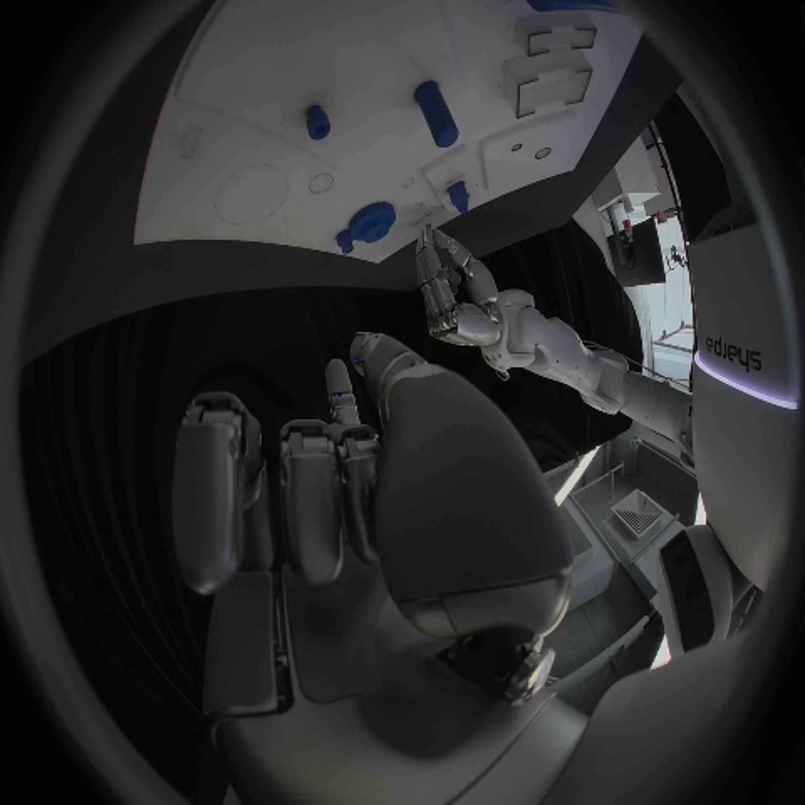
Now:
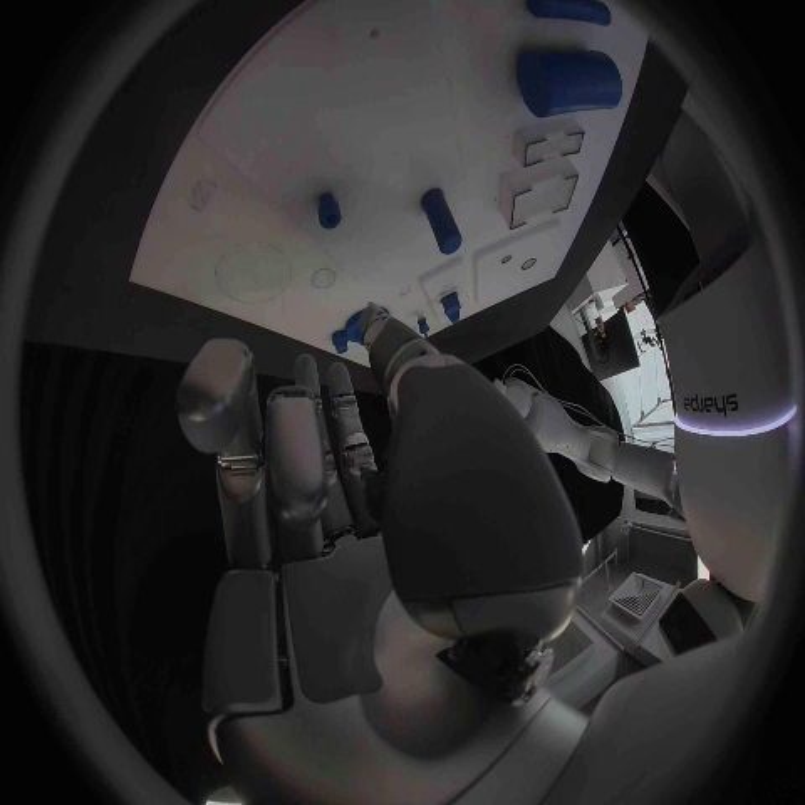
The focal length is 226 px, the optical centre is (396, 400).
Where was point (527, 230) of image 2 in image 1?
[538, 119]
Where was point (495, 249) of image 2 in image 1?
[503, 136]
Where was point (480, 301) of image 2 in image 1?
[490, 189]
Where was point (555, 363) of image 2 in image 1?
[577, 259]
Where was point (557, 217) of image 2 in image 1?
[571, 108]
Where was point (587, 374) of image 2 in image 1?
[611, 279]
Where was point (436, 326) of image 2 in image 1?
[444, 216]
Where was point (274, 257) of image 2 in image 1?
[269, 175]
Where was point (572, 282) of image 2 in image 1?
[596, 176]
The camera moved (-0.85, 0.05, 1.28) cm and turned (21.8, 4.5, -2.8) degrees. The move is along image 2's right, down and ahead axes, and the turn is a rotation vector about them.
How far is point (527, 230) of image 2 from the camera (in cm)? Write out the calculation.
Match in image 1: (538, 119)
Lens distortion: too large to triangulate
Depth by eye ≈ 19.5 cm
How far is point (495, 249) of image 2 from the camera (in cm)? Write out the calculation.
Match in image 1: (503, 136)
Lens distortion: too large to triangulate
Depth by eye ≈ 21.3 cm
